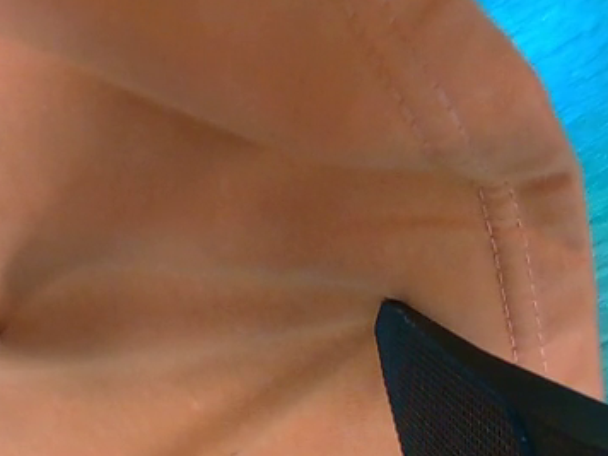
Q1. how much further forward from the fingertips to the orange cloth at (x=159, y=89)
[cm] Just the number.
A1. 2.3

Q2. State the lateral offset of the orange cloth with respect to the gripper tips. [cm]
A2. 0.3 left

